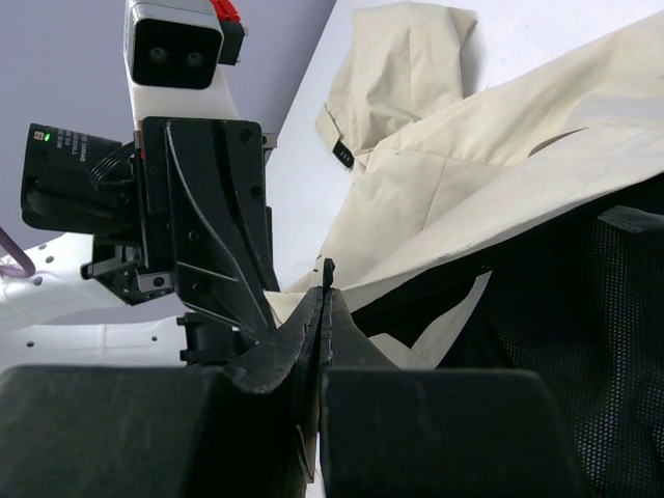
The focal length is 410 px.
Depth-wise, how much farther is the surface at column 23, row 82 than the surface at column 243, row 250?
14.1 in.
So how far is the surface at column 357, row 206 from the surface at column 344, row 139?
4.9 in.
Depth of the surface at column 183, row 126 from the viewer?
7.7 in.
